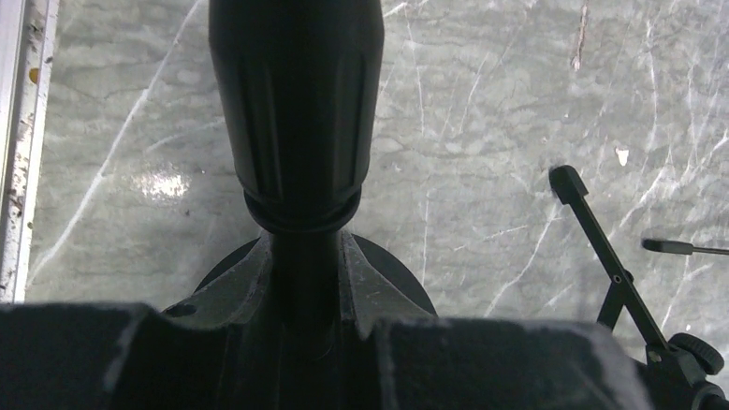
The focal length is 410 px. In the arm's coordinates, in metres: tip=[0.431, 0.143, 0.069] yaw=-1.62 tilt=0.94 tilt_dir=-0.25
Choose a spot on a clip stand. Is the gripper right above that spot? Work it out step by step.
Clip stand: pixel (683, 359)
Going straight down, the gripper lands at: (290, 227)
Error right in the picture ≈ 0.182 m
Error up in the picture ≈ -0.061 m
Picture right, in the arm's axes = (cos(yaw), sin(yaw)) = (cos(-1.62), sin(-1.62)) = (-0.049, -0.999)
Picture up, in the arm's axes = (-sin(yaw), cos(yaw)) = (0.999, -0.049)
Move = error right × picture right + error up × picture up = 0.182 × (-0.049, -0.999) + (-0.061) × (0.999, -0.049) = (-0.070, -0.179) m
New position = tip + move = (0.431, 0.143) + (-0.070, -0.179) = (0.361, -0.036) m
Length of the move = √((-0.070)² + (-0.179)²) = 0.192 m
Lined up (within 0.02 m)? 0.192 ≥ 0.02, so no
